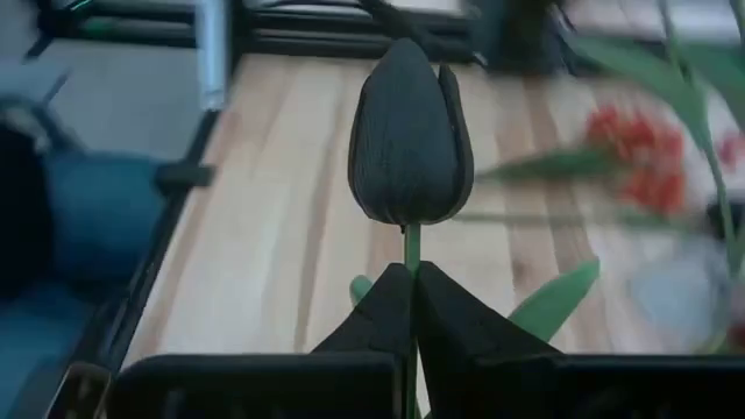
1. Tapping the broad green leaf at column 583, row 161 on its left edge sends it which way, away from the centre or toward the centre of the image?
(1) toward the centre
(2) away from the centre
2
2. The broad green leaf sits toward which compass direction, east or west, if this photo was taken with the camera level and looking south?
(1) west
(2) east
1
